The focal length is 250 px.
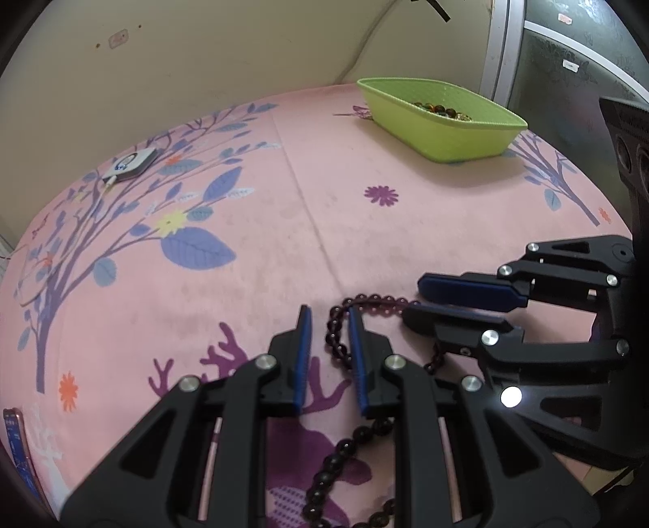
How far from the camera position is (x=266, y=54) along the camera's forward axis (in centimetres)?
29.8

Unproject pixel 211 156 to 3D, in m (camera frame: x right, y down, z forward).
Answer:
(-0.134, -0.117, 0.251)

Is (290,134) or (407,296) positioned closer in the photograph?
(407,296)

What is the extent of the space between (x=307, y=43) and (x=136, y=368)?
474mm

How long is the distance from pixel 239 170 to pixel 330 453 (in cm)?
23.7

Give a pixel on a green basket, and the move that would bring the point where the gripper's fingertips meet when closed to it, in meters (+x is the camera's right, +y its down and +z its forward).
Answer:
[442,118], offset (0.095, -0.149, 0.036)

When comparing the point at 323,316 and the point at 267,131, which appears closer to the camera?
the point at 323,316

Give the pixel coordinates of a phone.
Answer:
(16, 447)

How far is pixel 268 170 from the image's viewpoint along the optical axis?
219mm

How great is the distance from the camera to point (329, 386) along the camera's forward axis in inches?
4.26

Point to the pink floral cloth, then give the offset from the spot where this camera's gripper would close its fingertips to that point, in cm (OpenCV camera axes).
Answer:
[284, 203], offset (-3.3, -7.6, 5.7)

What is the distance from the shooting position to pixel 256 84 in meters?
0.336

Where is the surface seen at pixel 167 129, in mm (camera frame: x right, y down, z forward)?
(-278, -223, 327)

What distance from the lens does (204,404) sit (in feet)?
0.205

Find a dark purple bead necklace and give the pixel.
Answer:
(337, 337)

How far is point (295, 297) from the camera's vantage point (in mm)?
138

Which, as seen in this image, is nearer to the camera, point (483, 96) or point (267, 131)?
point (267, 131)

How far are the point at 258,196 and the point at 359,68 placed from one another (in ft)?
1.201

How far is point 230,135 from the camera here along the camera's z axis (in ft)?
0.940

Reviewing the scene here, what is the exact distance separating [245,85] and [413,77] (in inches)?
13.38

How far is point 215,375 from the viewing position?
111 mm
